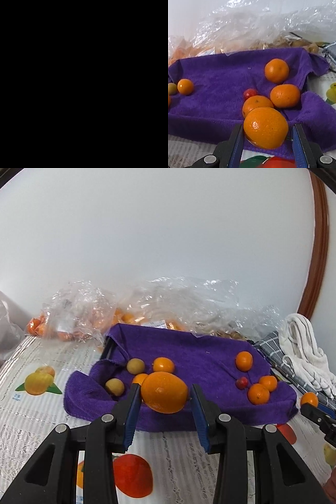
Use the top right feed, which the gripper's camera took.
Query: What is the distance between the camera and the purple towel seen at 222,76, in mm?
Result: 344 millimetres.
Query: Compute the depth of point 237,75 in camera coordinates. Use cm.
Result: 33 centimetres.
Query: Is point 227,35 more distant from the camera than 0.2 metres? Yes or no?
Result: Yes.
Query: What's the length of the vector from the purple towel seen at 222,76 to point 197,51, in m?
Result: 0.13 metres.
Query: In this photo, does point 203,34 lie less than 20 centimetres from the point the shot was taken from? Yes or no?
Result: No.
